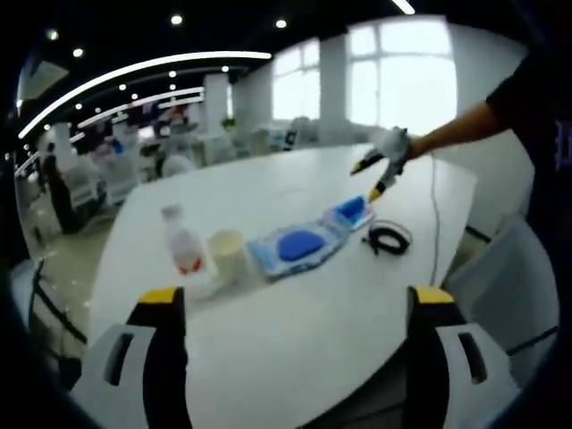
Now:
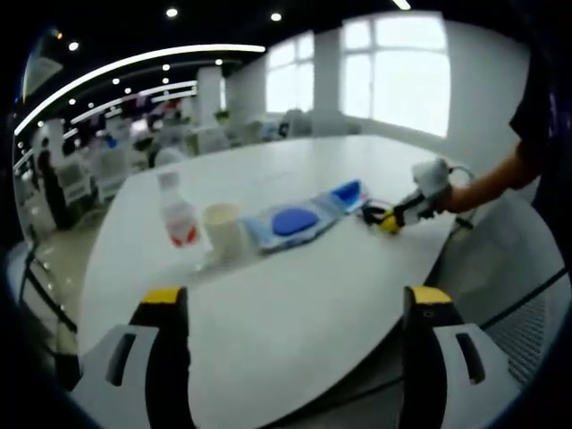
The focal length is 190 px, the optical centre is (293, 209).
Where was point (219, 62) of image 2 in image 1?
[225, 68]
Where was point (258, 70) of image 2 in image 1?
[265, 77]
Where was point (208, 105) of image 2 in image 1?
[215, 112]
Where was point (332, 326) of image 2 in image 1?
[333, 354]
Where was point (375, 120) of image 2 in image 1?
[382, 127]
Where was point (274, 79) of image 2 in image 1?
[281, 86]
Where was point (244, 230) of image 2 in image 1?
[249, 255]
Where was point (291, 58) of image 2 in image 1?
[297, 65]
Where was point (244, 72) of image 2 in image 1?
[250, 79]
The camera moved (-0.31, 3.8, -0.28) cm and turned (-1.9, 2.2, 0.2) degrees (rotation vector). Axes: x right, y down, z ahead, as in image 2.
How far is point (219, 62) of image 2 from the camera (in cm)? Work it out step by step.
Match in image 1: (225, 68)
Lens distortion: too large to triangulate
Depth by eye: about 374.9 cm
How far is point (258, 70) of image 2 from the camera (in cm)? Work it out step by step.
Match in image 1: (265, 77)
Lens distortion: too large to triangulate
Depth by eye: about 380.7 cm
